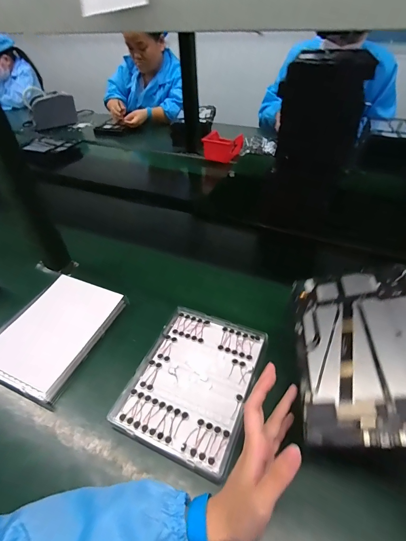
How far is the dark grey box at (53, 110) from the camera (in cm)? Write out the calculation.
Endpoints: (31, 115), (75, 106)
Physical size ~ 21.2 cm
Size in the image = sqrt((75 - 31)**2 + (115 - 106)**2) = 45 px
Focal length ~ 290 px
Depth = focal length * physical size / size in the image = 290 * 21.2 / 45 = 136.6 cm
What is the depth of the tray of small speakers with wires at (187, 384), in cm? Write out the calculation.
Endpoints: (212, 316), (167, 456)
Physical size ~ 21.9 cm
Size in the image = sqrt((212 - 167)**2 + (456 - 316)**2) = 147 px
Depth = focal length * physical size / size in the image = 290 * 21.9 / 147 = 43.2 cm
